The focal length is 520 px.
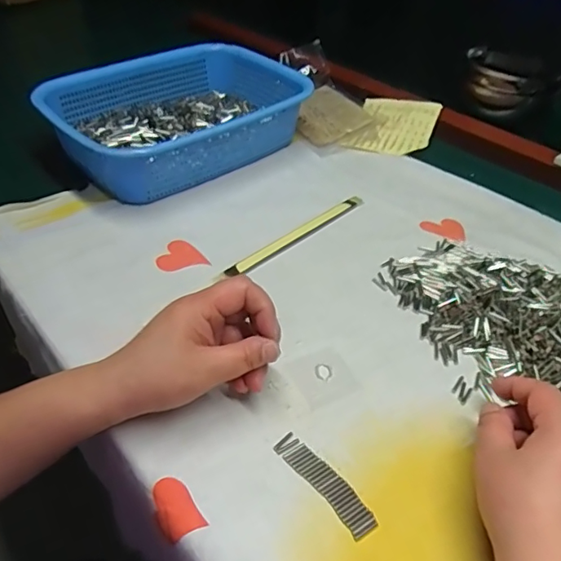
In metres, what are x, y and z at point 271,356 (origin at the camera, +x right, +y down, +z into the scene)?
(-0.006, 0.052, 0.349)

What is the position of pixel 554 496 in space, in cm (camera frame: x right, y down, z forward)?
(13.8, 10.9, 26.0)

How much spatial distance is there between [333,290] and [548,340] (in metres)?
0.178

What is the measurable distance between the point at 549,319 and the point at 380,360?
0.476 feet

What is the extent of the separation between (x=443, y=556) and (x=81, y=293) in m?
0.346

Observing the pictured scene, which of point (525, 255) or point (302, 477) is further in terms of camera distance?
point (525, 255)

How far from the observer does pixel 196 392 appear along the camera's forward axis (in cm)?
33.2

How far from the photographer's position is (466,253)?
1.626 feet

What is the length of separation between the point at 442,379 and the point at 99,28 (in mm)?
1459

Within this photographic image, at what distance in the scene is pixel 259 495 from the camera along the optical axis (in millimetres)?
321

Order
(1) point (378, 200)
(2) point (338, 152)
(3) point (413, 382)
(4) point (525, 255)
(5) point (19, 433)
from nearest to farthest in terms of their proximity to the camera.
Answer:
(5) point (19, 433)
(3) point (413, 382)
(4) point (525, 255)
(1) point (378, 200)
(2) point (338, 152)

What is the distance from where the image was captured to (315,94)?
28.07 inches

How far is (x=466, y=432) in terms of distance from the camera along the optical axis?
0.356 meters

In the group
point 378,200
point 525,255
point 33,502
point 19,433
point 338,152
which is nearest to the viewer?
point 19,433

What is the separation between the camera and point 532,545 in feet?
0.812

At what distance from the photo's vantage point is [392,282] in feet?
1.543

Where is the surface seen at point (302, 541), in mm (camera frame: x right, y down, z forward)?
(13, 152, 301)

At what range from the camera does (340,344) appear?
0.417 m

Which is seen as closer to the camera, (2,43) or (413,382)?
(413,382)

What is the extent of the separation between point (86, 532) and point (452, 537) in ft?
2.848

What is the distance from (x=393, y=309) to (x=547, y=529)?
0.726 ft

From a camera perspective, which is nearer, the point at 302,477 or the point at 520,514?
the point at 520,514

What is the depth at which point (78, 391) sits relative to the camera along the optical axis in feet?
1.070
